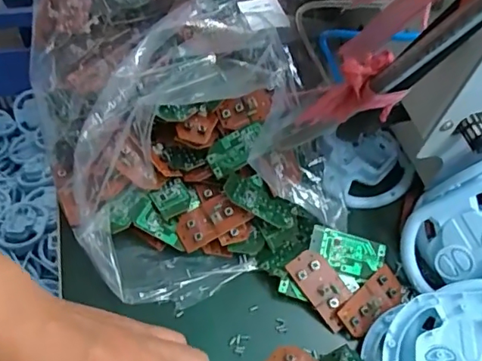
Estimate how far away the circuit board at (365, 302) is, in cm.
39.4
